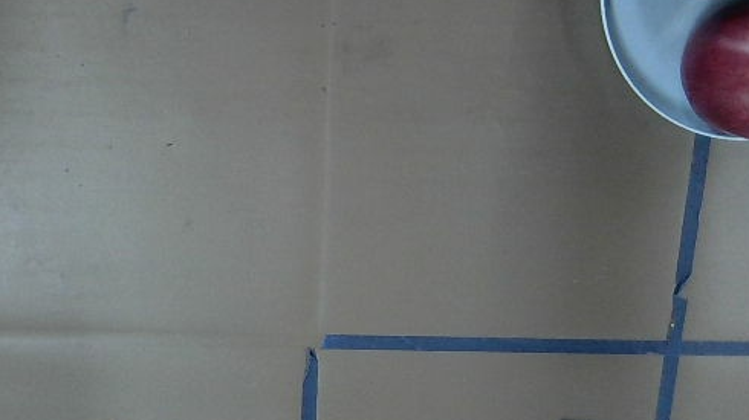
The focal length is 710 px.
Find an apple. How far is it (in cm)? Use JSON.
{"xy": [726, 52], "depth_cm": 37.9}
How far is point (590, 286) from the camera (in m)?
0.46
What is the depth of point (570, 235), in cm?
45.0
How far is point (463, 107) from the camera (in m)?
0.43
